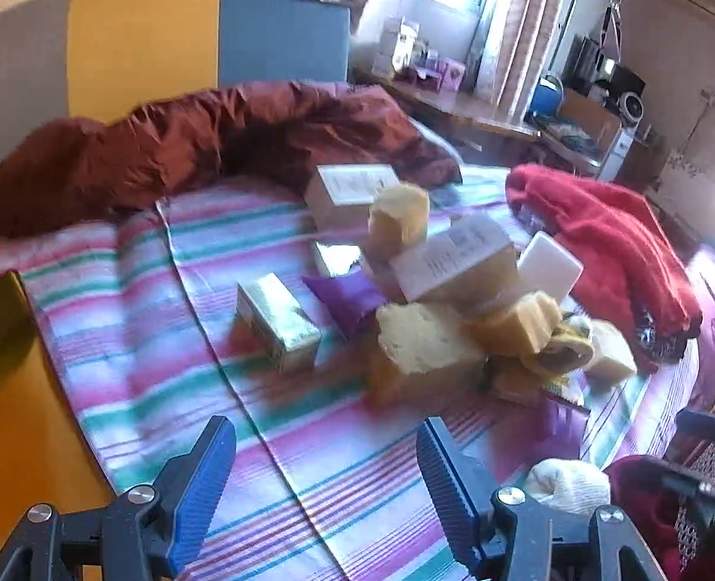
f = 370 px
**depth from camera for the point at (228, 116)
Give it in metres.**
Depth: 0.375 m.

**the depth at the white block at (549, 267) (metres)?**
Around 0.316 m.

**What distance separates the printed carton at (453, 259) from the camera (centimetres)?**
Approximately 28.7 cm.

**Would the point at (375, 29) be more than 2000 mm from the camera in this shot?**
no

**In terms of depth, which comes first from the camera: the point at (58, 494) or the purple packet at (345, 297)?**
That's the point at (58, 494).

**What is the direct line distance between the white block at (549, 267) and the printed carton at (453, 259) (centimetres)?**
It comes to 10.9 cm.

